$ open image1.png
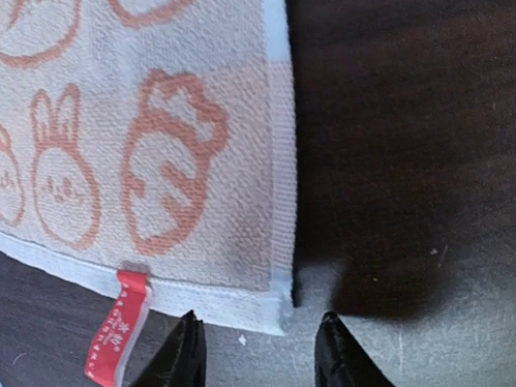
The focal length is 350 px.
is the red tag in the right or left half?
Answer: left
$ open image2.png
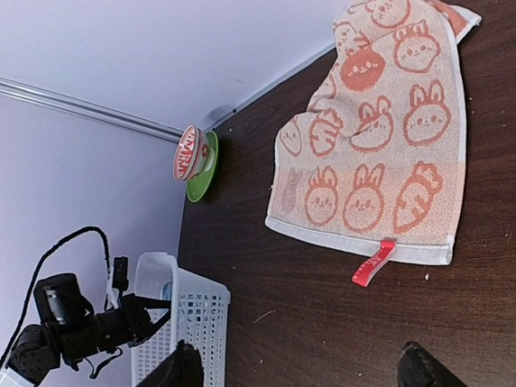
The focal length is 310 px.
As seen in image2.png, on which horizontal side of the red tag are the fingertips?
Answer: left
